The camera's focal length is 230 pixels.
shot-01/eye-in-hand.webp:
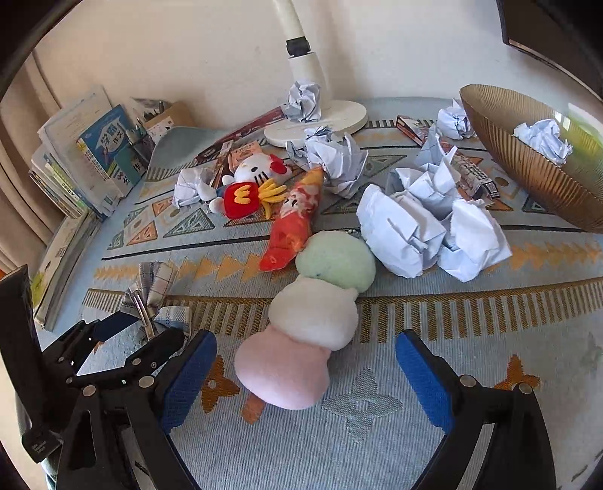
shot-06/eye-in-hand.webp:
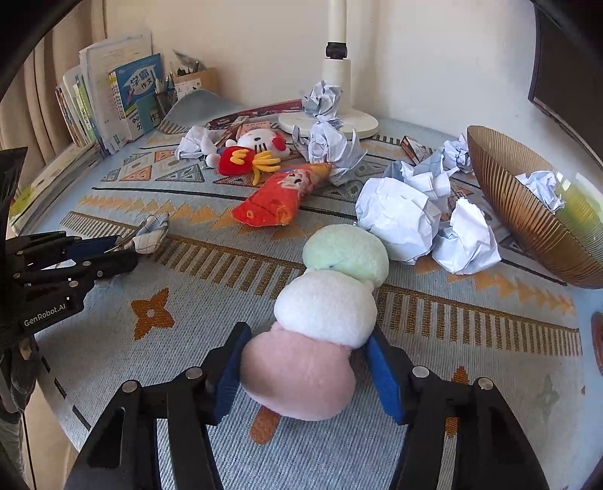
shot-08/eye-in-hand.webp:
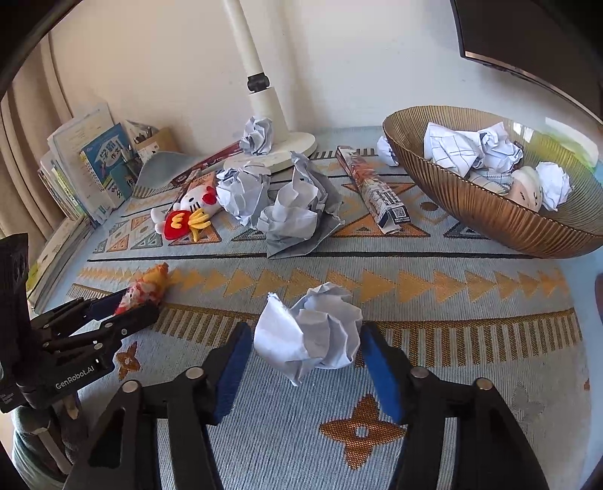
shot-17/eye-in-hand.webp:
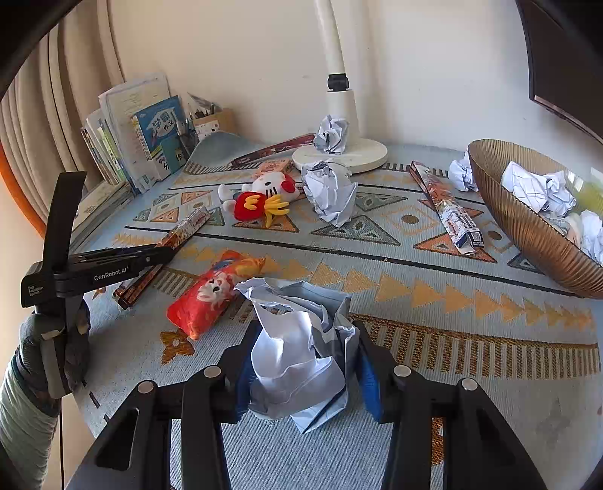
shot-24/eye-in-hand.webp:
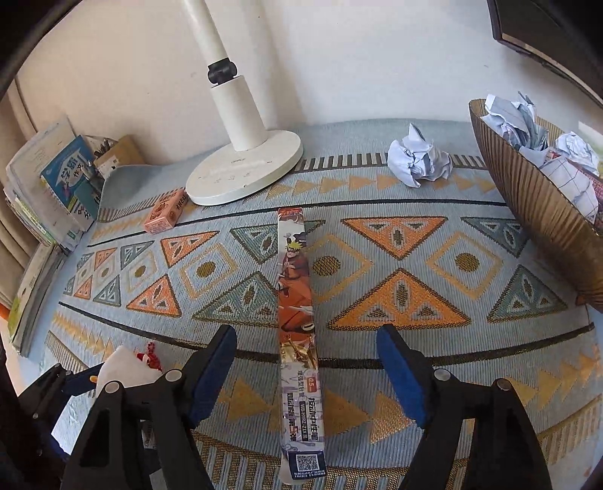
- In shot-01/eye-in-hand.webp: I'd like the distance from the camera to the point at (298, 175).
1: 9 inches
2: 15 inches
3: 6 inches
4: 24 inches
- 1
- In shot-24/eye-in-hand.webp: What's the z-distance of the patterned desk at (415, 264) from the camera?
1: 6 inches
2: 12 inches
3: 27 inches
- 1
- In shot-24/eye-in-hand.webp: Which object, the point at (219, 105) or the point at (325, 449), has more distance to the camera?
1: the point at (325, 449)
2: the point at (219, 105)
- 2
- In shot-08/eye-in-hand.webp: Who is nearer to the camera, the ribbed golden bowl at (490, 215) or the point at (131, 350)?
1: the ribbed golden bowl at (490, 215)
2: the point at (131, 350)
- 1
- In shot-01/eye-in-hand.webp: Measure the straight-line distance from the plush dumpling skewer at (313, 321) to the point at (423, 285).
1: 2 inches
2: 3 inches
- 2
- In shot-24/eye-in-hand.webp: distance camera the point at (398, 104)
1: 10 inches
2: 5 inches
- 1
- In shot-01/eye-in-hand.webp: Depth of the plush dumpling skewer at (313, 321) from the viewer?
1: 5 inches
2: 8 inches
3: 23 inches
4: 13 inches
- 1
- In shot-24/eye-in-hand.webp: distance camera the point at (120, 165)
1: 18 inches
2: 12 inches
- 2
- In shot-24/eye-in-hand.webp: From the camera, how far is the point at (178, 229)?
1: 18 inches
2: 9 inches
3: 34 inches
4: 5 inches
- 2
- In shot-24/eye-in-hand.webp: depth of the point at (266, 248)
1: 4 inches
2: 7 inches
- 2
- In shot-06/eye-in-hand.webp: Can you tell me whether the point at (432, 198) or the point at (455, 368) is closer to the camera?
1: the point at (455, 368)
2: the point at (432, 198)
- 1
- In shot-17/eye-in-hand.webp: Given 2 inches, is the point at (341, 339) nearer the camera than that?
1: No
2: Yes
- 1
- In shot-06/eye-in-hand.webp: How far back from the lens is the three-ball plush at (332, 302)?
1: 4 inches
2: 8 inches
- 1
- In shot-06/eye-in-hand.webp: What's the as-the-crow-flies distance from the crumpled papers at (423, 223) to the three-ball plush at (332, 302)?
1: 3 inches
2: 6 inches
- 1
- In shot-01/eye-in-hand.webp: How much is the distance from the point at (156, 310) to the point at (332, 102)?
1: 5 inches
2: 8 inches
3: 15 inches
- 3
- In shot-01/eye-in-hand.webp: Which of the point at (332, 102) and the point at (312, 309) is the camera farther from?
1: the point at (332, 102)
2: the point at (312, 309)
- 1
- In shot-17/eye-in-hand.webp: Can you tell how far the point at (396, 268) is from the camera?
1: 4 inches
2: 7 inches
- 2
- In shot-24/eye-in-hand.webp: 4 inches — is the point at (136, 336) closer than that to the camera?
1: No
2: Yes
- 1
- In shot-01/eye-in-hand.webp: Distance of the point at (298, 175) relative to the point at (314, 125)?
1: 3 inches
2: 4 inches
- 2
